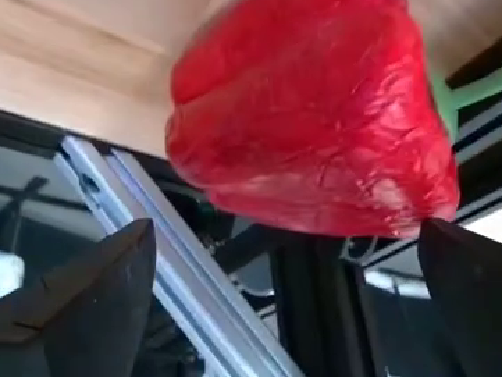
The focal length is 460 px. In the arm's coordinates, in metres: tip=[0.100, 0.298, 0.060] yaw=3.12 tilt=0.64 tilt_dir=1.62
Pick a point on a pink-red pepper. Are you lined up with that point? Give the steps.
Pink-red pepper: pixel (309, 98)
Where the gripper would land if lowered vertically: (292, 197)
Offset right in the picture ≈ 0.004 m
Offset up in the picture ≈ 0.022 m
Picture right, in the arm's axes = (cos(yaw), sin(yaw)) = (cos(3.12), sin(3.12)) = (-1.000, 0.022)
Picture up, in the arm's axes = (-sin(yaw), cos(yaw)) = (-0.022, -1.000)
Move = offset right · picture right + offset up · picture up = 0.004 · (-1.000, 0.022) + 0.022 · (-0.022, -1.000) = (-0.004, -0.022) m
Target = tip + move = (0.100, 0.298) + (-0.004, -0.022) = (0.096, 0.276) m
Length of the move = √((-0.004)² + (-0.022)²) = 0.022 m
Lined up (within 0.02 m)? 0.022 ≥ 0.02, so no
